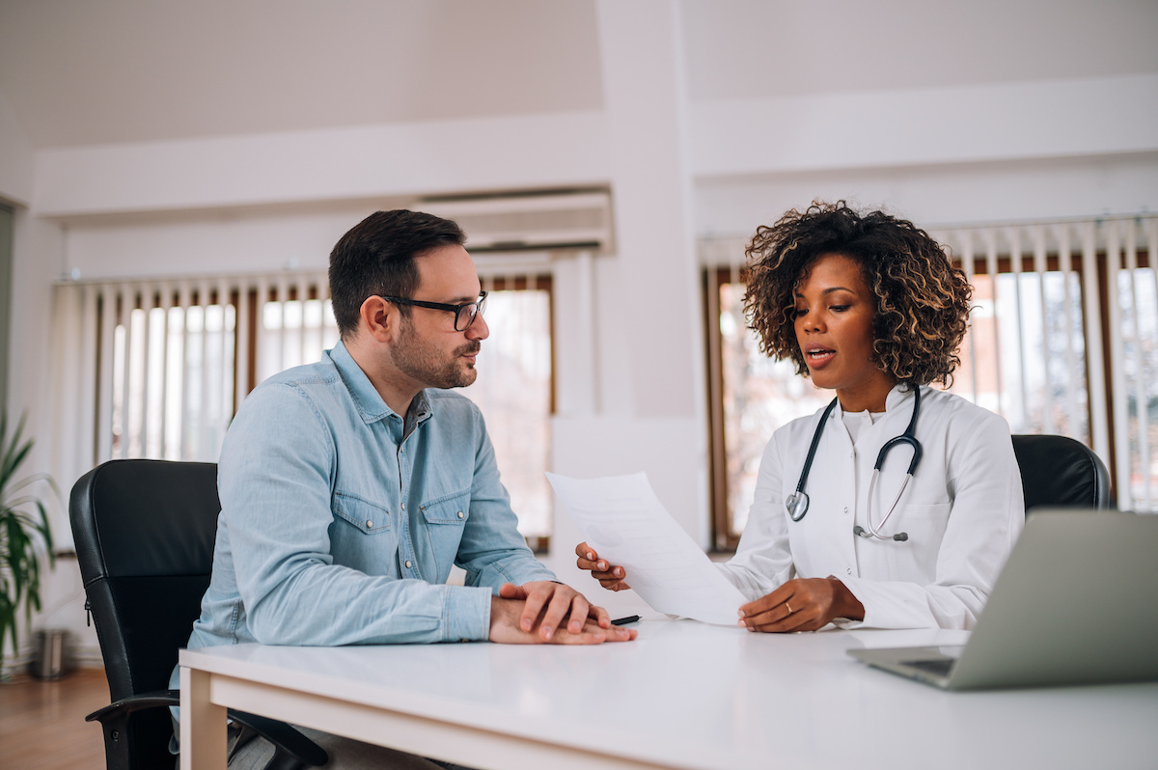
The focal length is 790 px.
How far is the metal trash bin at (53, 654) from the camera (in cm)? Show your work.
Endpoints: (50, 628), (50, 680)
True size ≈ 27.8 cm
Size in the image = 680 − 628 = 52 px
Depth = focal length × true size / size in the image = 790 × 27.8 / 52 = 422.3 cm
